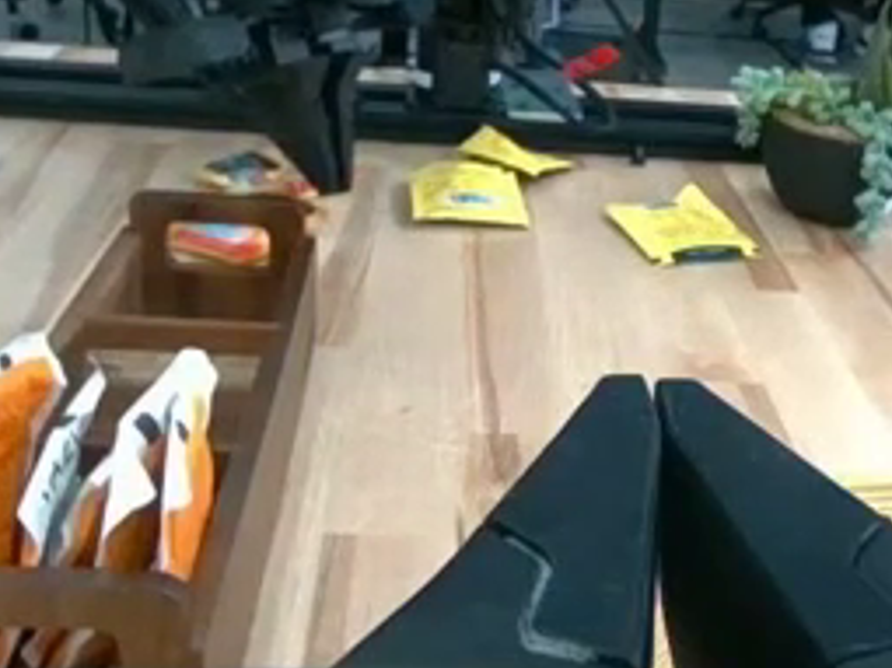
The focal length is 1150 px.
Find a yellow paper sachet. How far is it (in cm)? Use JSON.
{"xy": [456, 187], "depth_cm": 66.2}
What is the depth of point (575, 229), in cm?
63.5
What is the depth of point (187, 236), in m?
0.461
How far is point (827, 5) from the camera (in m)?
4.553
